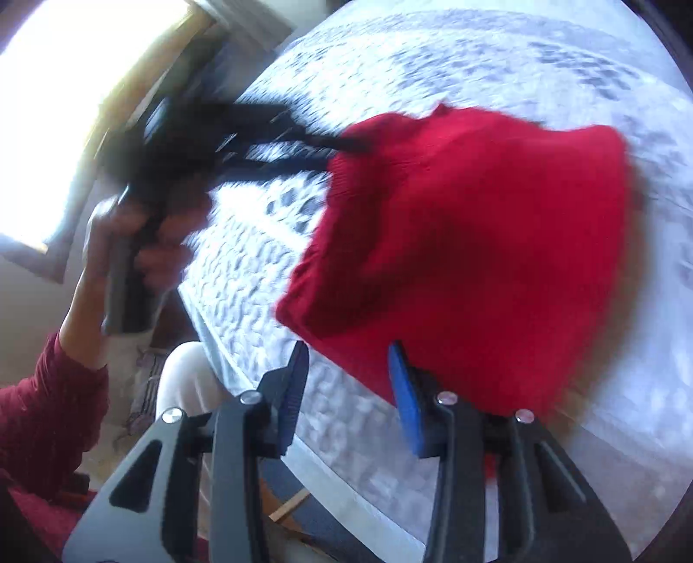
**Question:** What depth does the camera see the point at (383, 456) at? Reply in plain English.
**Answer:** The depth is 17.3 cm.

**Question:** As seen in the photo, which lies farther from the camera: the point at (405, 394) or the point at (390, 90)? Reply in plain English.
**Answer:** That would be the point at (390, 90).

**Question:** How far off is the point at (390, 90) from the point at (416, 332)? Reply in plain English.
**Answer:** It comes to 35.0 cm.

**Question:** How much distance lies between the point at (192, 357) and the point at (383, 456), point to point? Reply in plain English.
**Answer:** Roughly 29.9 cm.

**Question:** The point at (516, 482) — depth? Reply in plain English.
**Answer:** Roughly 4.6 cm from the viewpoint.

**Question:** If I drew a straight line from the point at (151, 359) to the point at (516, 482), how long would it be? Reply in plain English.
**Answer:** It comes to 148.3 cm.

